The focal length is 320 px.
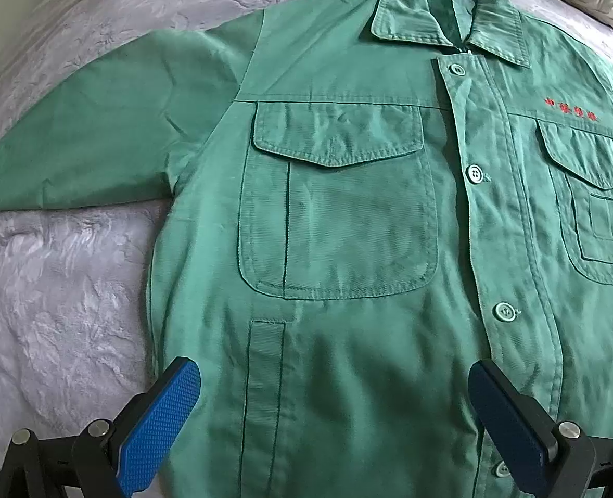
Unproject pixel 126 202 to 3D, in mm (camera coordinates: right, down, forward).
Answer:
(-160, -42, 252)

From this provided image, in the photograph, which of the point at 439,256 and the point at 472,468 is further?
the point at 439,256

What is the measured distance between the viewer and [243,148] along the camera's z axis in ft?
0.79

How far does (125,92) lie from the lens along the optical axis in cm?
28.0

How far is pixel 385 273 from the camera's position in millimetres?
202

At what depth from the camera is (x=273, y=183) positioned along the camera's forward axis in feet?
0.76

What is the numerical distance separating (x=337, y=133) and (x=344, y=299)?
0.13 meters

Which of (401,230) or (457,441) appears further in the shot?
(401,230)

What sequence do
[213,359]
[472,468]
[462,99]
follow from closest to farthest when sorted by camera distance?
[472,468], [213,359], [462,99]

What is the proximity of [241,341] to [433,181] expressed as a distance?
173 millimetres

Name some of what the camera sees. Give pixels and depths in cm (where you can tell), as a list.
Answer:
- lilac-grey textured cover (42,303)
- green short-sleeved work jacket (355,235): 21.5 cm

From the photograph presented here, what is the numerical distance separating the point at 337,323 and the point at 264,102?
18.8cm

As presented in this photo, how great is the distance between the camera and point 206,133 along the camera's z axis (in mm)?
245

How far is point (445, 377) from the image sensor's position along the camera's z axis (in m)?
0.16

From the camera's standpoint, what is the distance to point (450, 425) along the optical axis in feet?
0.50

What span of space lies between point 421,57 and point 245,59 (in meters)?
0.16

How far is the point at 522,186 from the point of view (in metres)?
0.21

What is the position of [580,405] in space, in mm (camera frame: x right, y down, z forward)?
(180, 102, 134)
